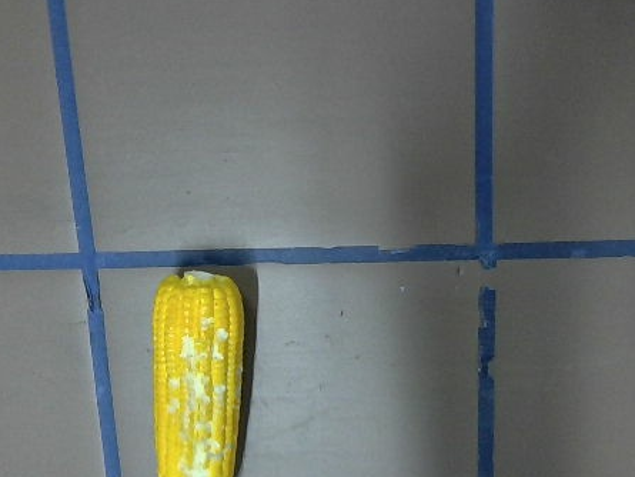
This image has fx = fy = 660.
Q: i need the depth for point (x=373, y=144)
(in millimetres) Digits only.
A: 384
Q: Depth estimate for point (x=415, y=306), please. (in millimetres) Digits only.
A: 398
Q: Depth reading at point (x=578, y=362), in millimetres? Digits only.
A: 396
